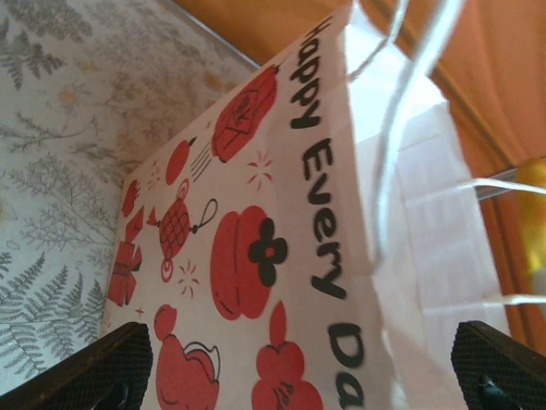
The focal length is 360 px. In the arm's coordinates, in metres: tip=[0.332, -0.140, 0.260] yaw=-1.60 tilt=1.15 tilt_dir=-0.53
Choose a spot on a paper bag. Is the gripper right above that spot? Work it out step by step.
Paper bag: at (282, 340)
Going straight down, the gripper lands at: (39, 374)
Error right in the picture ~ 0.036 m
Error up in the picture ~ 0.007 m
Picture right, in the arm's axes = (cos(yaw), sin(yaw)) = (cos(-1.60), sin(-1.60)) = (-0.029, -1.000)
Picture up, in the arm's axes = (-sin(yaw), cos(yaw)) = (1.000, -0.029)
Move = error right * picture right + error up * picture up = 0.036 * (-0.029, -1.000) + 0.007 * (1.000, -0.029) = (0.006, -0.036) m
New position = tip + move = (0.332, -0.140) + (0.006, -0.036) = (0.338, -0.176) m
Length of the move = sqrt(0.006**2 + (-0.036)**2) = 0.036 m
Lined up (within 0.02 m)? 0.036 >= 0.02, so no
